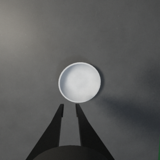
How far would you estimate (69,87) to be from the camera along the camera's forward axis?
0.251 meters

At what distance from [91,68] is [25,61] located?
15.0 centimetres

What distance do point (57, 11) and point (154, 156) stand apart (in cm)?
53.7

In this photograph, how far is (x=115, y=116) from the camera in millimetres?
303

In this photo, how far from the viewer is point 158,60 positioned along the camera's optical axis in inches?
10.65

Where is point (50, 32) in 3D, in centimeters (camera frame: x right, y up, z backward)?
(-6.4, 10.2, -21.4)

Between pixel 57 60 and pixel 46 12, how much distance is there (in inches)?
3.83

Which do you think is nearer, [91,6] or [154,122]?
[91,6]

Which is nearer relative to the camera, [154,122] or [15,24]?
[15,24]

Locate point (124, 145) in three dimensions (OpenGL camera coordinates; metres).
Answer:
(0.143, -0.210, -0.340)

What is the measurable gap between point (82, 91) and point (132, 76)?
0.133m

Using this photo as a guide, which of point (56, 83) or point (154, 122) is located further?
point (154, 122)

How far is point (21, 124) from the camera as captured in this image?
26.7 centimetres

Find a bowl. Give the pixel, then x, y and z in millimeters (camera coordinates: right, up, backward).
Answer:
(79, 82), at (-2, -6, -252)

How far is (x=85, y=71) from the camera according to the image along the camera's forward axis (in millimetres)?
244

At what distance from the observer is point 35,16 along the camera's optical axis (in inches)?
7.95

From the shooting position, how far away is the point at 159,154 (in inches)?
63.39

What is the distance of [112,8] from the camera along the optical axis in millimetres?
220
